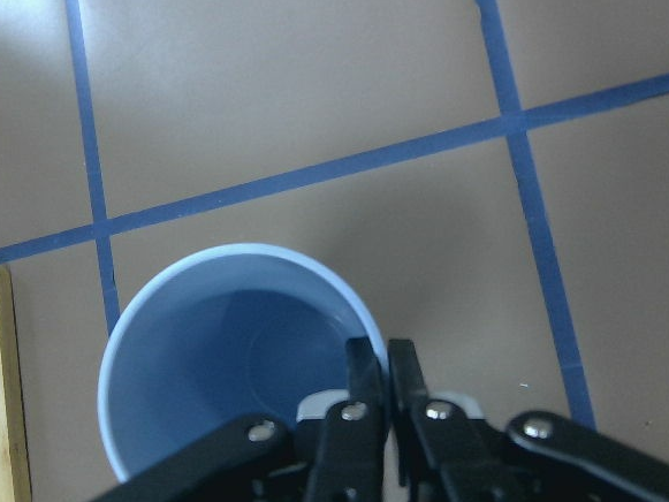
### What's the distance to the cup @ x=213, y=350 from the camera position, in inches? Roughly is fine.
I'd say 9in.

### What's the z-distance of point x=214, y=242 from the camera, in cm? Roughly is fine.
Point x=214, y=242 sits about 30cm away.

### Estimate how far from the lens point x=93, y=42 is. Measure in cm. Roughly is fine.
Maybe 33cm.

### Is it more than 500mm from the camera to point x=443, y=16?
nope

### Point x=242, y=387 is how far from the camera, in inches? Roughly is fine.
That's 9in.

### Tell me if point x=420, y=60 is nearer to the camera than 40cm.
yep

